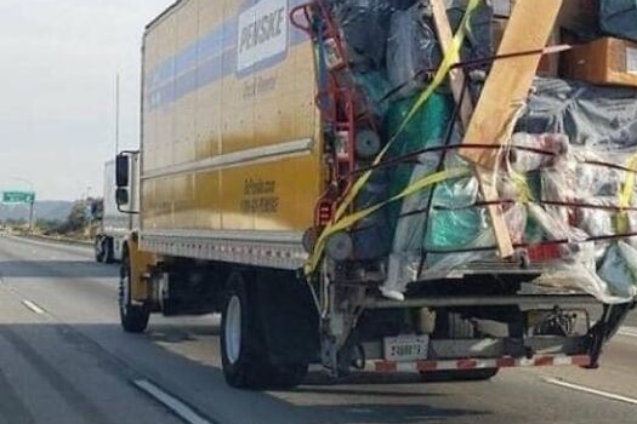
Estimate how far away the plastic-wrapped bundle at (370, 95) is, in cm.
924.2
